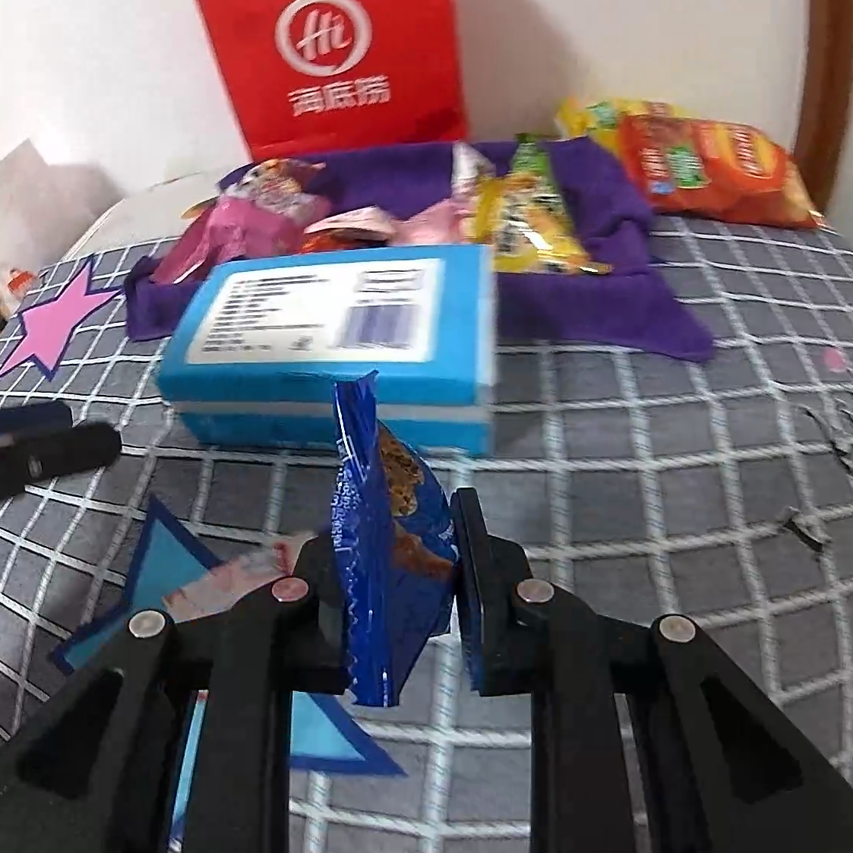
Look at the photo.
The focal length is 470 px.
Compare the blue snack packet @ (393, 529) with the orange chip bag @ (726, 172): which one is closer to the camera? Answer in a sentence.

Of the blue snack packet @ (393, 529) and the orange chip bag @ (726, 172), the lower depth value goes to the blue snack packet.

Is the red paper bag @ (329, 17) farther from the camera than the blue tissue pack @ (266, 336), or is it the other way around? Answer in a sentence.

Of the pair the red paper bag @ (329, 17) and the blue tissue pack @ (266, 336), the one farther out is the red paper bag.

Measured side to side, is the blue tissue pack @ (266, 336) larger than 5.6 cm? Yes or no?

Yes.

How far is the orange chip bag @ (726, 172) away from the blue tissue pack @ (266, 336)? Answer in a sentence.

A straight line from the orange chip bag @ (726, 172) to the blue tissue pack @ (266, 336) would be 37 cm long.

